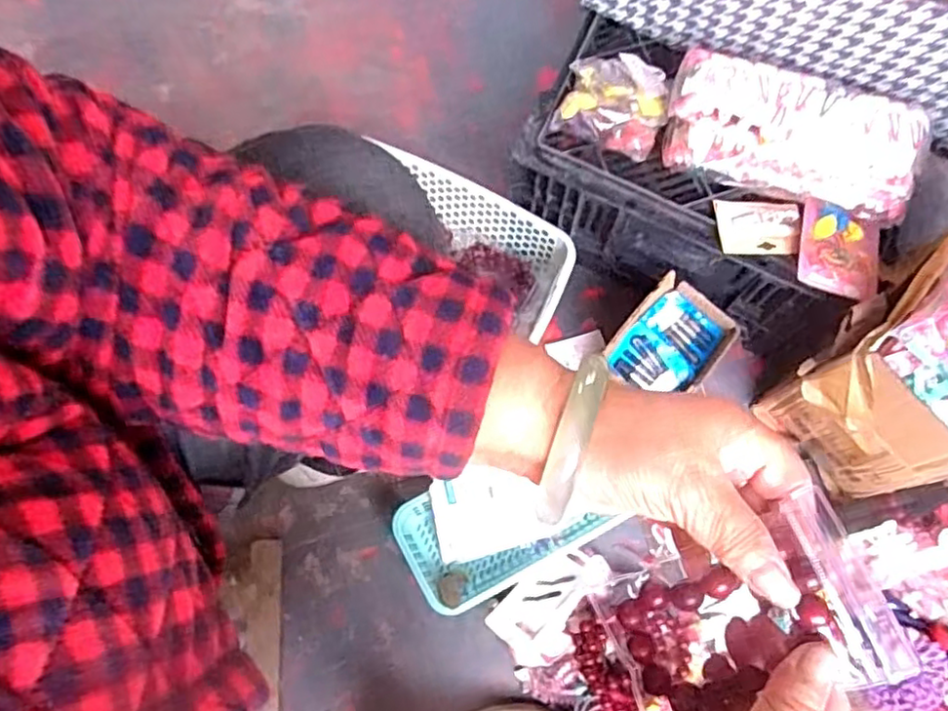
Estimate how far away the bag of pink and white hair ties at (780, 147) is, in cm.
61.9
